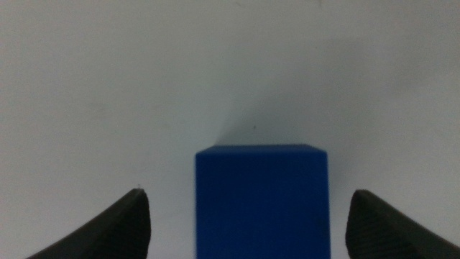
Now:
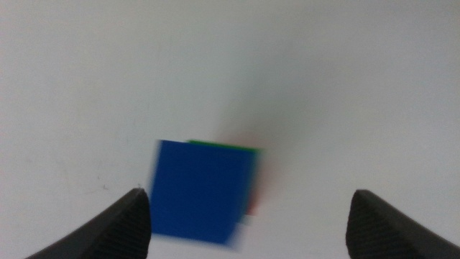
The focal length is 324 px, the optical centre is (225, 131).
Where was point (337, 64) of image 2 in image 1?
hidden
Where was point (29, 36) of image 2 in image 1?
out of view
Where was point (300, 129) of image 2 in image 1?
out of view
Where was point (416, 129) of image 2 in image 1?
out of view
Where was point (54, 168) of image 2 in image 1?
out of view
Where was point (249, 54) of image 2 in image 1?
out of view
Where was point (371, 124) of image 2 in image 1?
out of view
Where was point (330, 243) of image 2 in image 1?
out of view
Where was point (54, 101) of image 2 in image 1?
out of view
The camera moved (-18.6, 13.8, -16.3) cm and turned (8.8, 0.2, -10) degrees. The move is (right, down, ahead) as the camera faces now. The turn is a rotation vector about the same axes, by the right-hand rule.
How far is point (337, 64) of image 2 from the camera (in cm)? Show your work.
Same point in image 1: hidden, so can't triangulate
Depth by eye ≈ 32.7 cm
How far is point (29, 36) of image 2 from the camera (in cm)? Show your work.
Same point in image 1: out of view, so can't triangulate
Depth by eye ≈ 34.5 cm
